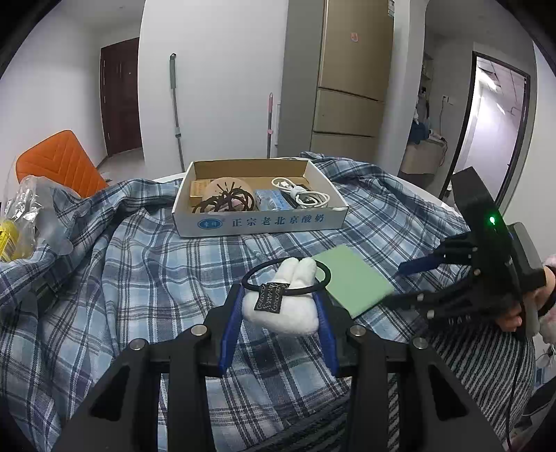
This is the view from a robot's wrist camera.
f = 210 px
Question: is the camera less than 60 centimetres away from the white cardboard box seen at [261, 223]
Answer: Yes

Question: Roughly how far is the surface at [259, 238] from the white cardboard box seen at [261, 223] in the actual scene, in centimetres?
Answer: 2.0 centimetres

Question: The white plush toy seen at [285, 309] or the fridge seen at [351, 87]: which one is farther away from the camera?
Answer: The fridge

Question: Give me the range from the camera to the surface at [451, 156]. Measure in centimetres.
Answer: 173.2 centimetres

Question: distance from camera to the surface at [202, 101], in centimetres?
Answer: 110.2 centimetres

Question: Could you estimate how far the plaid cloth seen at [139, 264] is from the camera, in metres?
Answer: 0.219 metres

